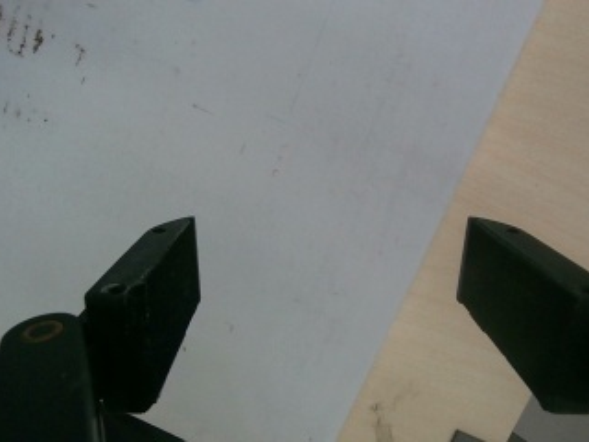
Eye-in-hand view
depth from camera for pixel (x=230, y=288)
290mm
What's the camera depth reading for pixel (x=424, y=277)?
287mm
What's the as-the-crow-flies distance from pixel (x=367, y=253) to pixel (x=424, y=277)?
47mm
